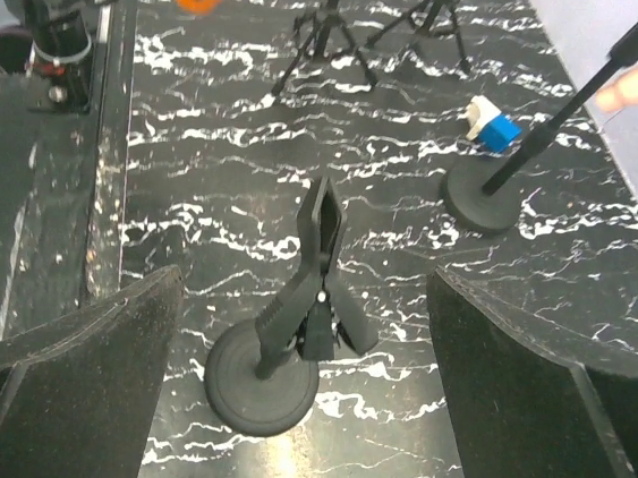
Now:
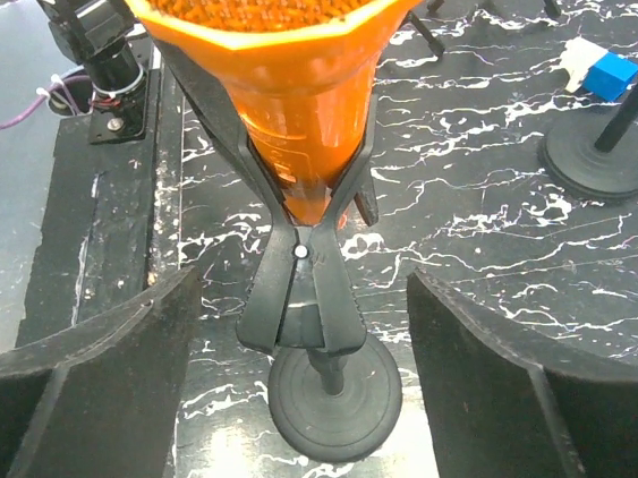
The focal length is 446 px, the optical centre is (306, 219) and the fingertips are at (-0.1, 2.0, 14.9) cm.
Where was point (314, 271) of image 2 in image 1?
[332, 311]
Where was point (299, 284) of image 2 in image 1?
[317, 319]
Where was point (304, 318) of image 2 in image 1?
[320, 341]
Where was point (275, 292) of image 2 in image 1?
[294, 320]
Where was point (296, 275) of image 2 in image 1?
[314, 312]
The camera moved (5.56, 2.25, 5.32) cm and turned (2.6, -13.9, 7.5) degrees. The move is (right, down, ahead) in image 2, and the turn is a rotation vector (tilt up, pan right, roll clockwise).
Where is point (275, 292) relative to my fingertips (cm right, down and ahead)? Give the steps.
Match in image 1: (294, 320)
Lens distortion: small
Corrected for the turn = (294, 320) rotated by (-2.6, 13.9, -7.5) degrees = (419, 338)
Shift in x = 419 - 275 = 144 px
Pixels from centre = 419 - 306 = 113 px
Depth = (focal length * move right - pixels from centre * move ahead) / shift = (446 * 5.56 - 113 * 5.32) / 144 = (2479.76 - 601.16) / 144 = 1878.6 / 144 = 13.0 cm
Right of the camera = (x - centre x) * depth / focal length = (275 - 306) * 13.0 / 446 = -0.9 cm
Down from the camera = (y - centre y) * depth / focal length = (292 - 219) * 13.0 / 446 = 2.1 cm
From the fingertips = (right, down, depth) - fingertips = (-0.9, 2.1, 13.0) - (-0.1, 2.0, 14.9) = (-0.8, 0.1, -1.9) cm
Between the fingers? maybe
